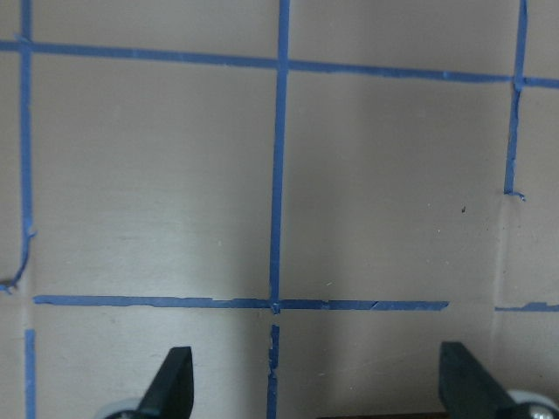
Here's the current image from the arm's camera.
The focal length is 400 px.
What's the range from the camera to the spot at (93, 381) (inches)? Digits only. 16.8
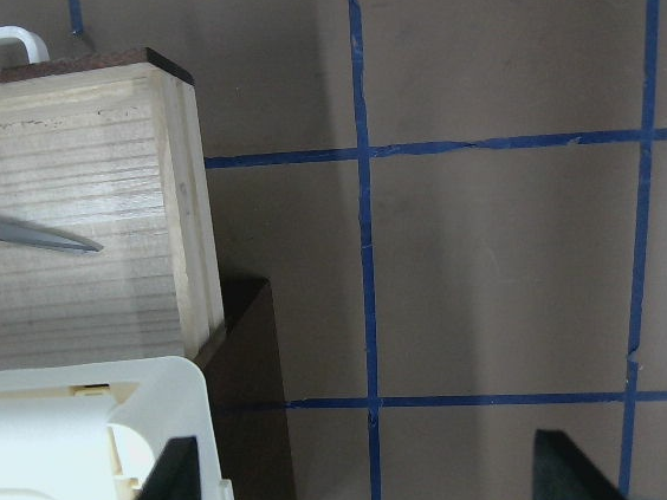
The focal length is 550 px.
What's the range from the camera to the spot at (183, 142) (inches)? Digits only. 13.8
